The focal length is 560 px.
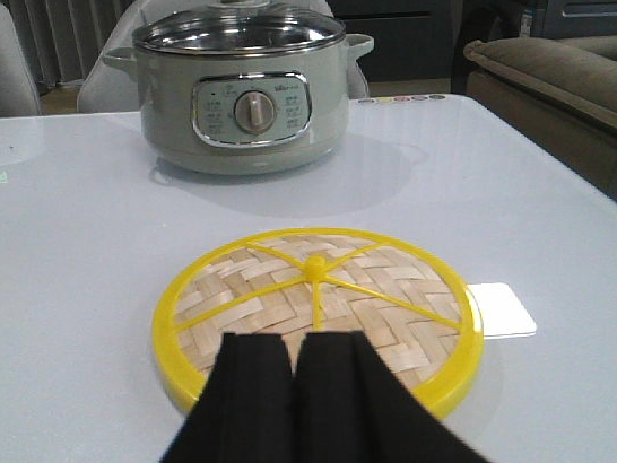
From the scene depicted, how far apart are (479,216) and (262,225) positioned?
0.208 metres

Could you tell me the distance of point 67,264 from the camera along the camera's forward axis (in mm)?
469

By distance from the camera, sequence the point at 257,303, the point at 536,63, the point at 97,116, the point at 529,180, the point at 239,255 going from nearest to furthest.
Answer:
the point at 257,303 < the point at 239,255 < the point at 529,180 < the point at 97,116 < the point at 536,63

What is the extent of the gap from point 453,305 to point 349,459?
312 mm

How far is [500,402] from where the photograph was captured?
336 millimetres

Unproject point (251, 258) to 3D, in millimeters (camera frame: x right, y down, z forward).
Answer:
(-43, 20, 418)

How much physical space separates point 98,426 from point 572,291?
0.345m

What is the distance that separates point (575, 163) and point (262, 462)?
132.0cm

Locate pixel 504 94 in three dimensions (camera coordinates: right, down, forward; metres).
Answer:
(0.530, -0.372, 1.533)

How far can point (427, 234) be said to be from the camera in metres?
0.511

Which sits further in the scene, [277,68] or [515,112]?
[515,112]

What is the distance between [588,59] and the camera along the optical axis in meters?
1.312

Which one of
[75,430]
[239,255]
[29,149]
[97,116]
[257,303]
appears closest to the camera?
[75,430]

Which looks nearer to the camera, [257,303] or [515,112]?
[257,303]

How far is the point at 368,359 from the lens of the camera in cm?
10.5

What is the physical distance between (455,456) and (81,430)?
0.292 metres

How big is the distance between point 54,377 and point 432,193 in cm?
39.4

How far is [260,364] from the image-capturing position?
104 mm

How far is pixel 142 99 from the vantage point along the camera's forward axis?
607 mm

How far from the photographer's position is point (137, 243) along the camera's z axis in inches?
19.70

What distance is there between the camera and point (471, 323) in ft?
1.199

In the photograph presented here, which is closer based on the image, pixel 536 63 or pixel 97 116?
pixel 97 116

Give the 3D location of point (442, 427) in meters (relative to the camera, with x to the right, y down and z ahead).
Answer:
(0.020, 0.030, 0.086)
